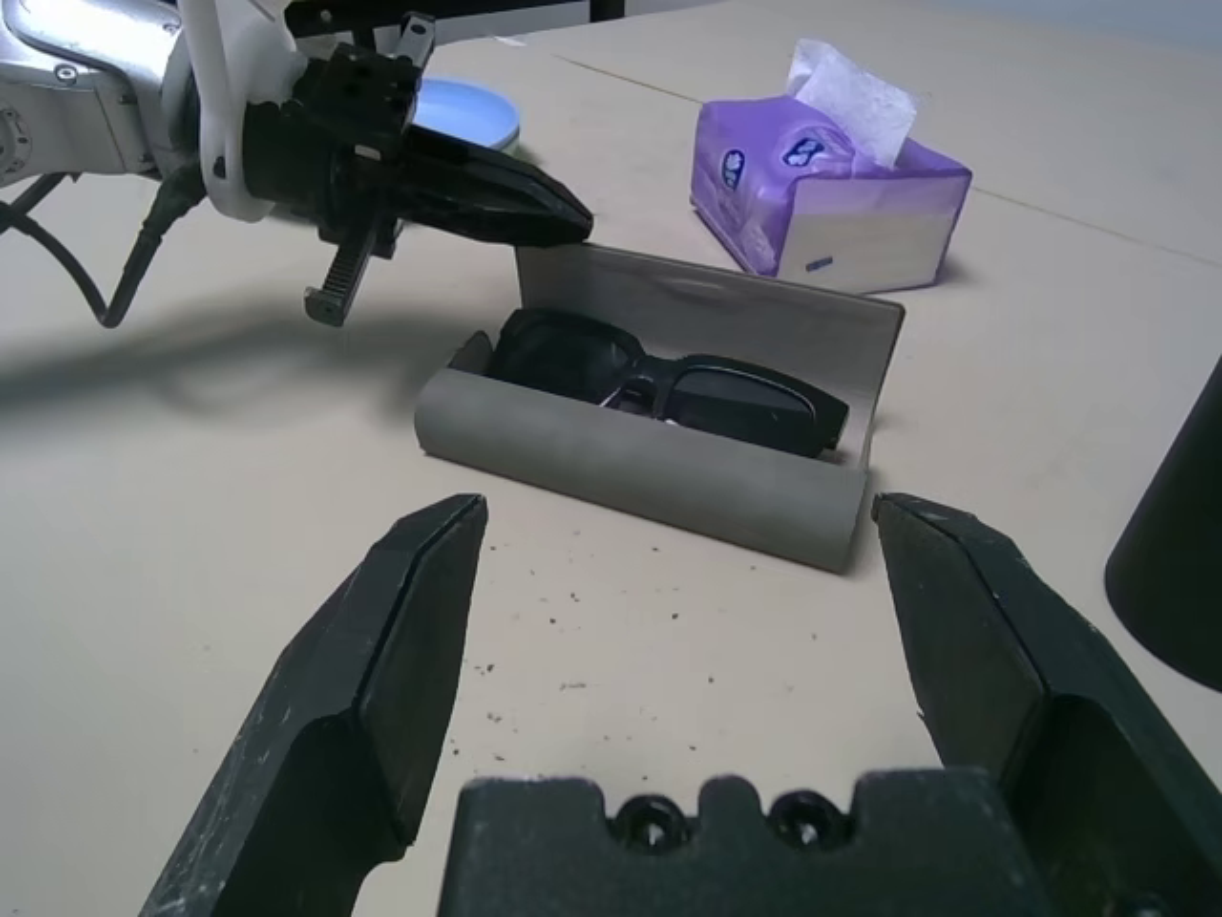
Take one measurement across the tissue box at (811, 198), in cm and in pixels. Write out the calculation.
Physical span: about 14.1 cm
Edge pixels: (695, 157), (945, 246)
Span in pixels = sqrt((945 - 695)^2 + (246 - 157)^2) = 265 px
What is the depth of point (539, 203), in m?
0.269
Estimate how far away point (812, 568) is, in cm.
23.4
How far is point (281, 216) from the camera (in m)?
0.427
